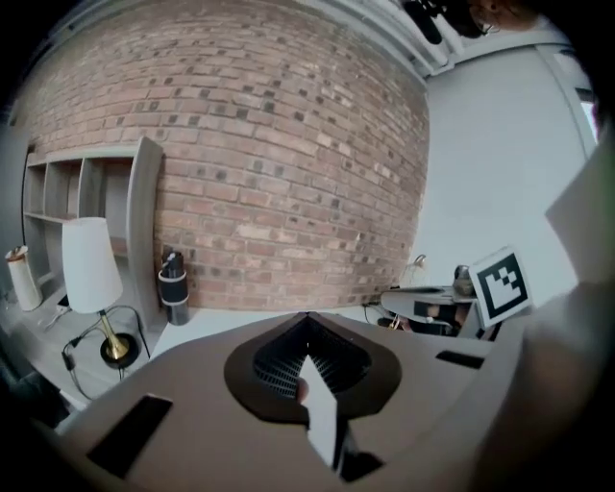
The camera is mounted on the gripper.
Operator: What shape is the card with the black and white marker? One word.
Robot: Square
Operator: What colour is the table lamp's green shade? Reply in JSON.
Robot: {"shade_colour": "white", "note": "the shade is not green"}
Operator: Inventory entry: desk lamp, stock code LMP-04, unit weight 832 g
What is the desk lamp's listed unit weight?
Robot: The desk lamp's listed unit weight is 832 g.
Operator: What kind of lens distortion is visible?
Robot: Wide-angle fisheye distortion, dark corners
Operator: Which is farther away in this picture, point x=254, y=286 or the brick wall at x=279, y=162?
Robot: Point x=254, y=286, by depth.
